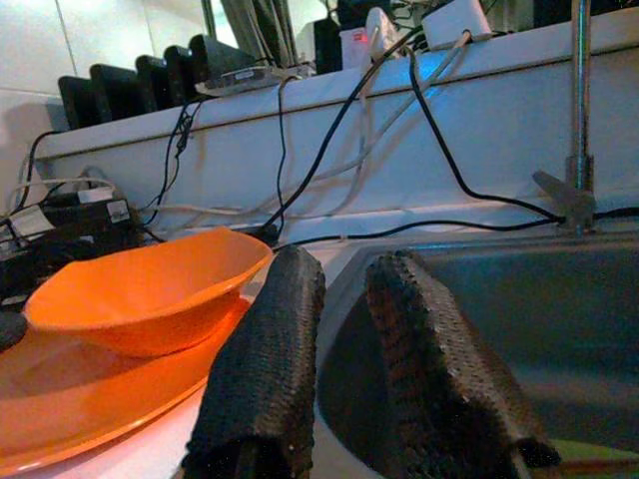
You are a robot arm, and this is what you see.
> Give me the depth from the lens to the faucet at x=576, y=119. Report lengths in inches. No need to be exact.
approximately 17 in
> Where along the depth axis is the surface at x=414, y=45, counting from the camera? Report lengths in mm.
approximately 536 mm
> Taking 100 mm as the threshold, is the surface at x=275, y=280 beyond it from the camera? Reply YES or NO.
NO
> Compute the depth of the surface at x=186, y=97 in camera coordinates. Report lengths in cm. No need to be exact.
approximately 70 cm
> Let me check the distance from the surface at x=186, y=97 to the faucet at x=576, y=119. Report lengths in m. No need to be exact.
approximately 0.59 m
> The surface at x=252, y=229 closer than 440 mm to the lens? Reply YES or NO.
NO
